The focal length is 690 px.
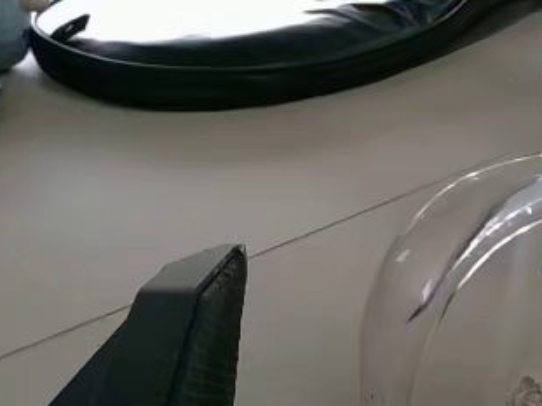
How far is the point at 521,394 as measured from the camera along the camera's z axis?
130 mm

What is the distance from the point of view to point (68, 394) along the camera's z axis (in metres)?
0.068

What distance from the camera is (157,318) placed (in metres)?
0.075

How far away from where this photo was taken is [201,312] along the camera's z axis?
0.076 m

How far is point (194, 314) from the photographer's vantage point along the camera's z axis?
7.5 centimetres

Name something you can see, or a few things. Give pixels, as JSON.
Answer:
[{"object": "glass mug", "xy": [434, 295]}]
